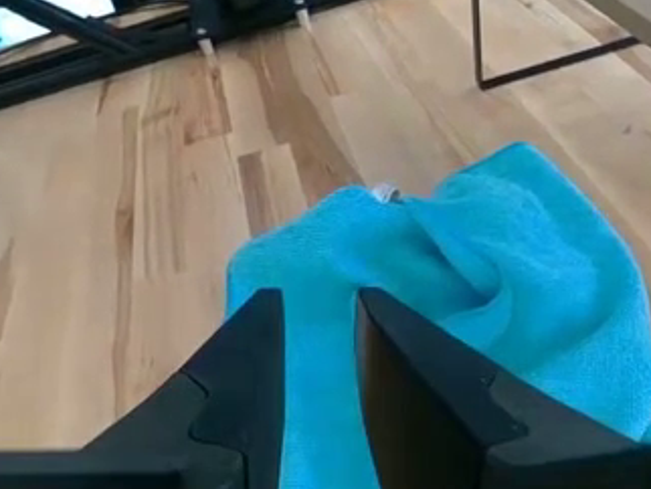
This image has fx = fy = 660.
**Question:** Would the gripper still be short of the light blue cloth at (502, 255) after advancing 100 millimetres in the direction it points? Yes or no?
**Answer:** yes

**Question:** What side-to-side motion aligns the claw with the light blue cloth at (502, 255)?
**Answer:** right: 108 millimetres

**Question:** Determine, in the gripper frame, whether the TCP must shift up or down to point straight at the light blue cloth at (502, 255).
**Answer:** down

